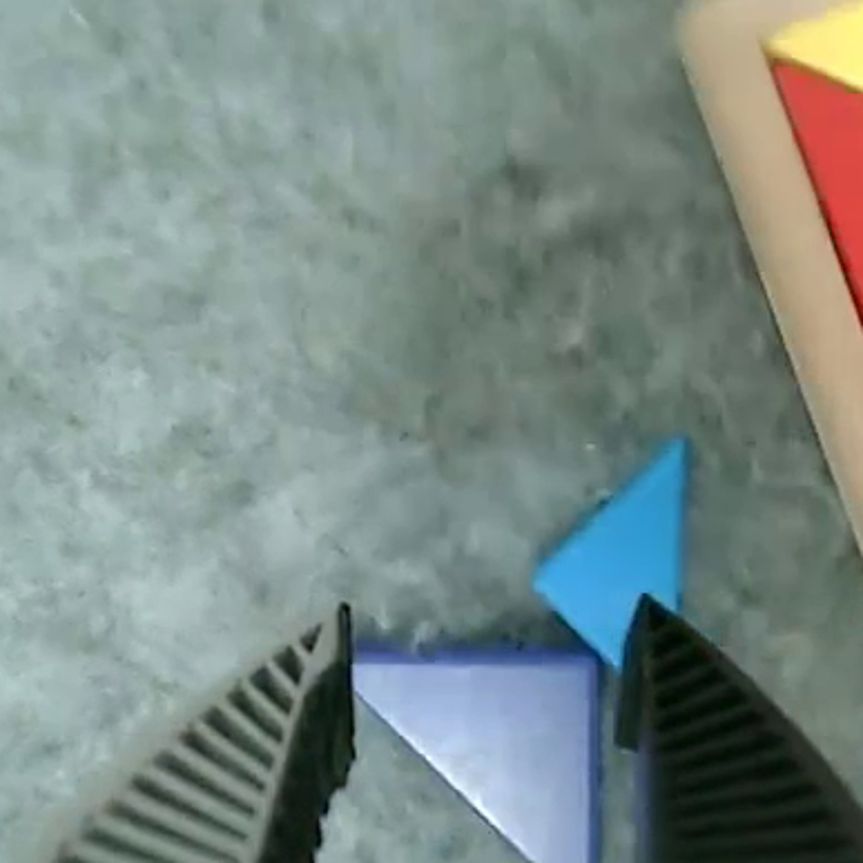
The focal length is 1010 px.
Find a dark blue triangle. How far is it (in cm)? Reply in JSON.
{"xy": [502, 721], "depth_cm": 15.9}
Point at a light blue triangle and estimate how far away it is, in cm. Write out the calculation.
Pixel: (627, 551)
Edge pixels: (603, 508), (678, 584)
Apparent span = sqrt((678 - 603)^2 + (584 - 508)^2) = 107 px
True span ≈ 1.7 cm
Distance = focal length * true span / apparent span = 1010 * 1.7 / 107 = 16.0 cm
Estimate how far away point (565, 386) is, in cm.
17.2
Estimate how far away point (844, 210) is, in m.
0.149
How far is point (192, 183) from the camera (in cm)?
17.3
